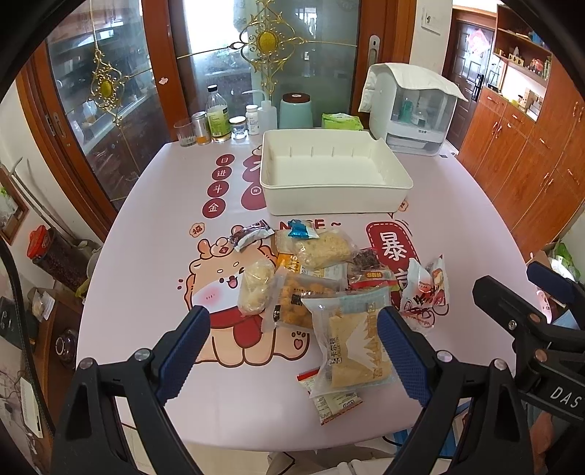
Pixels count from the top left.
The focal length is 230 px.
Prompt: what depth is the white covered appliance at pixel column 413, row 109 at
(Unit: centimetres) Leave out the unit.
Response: 50.4

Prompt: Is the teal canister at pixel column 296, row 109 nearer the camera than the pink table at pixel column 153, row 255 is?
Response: no

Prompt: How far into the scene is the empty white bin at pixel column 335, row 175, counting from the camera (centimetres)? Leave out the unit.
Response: 54.0

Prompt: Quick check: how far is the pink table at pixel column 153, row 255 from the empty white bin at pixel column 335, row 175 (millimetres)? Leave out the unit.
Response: 463

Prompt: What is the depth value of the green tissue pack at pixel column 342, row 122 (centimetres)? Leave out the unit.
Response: 60.8

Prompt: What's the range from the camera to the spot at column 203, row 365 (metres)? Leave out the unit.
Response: 0.288

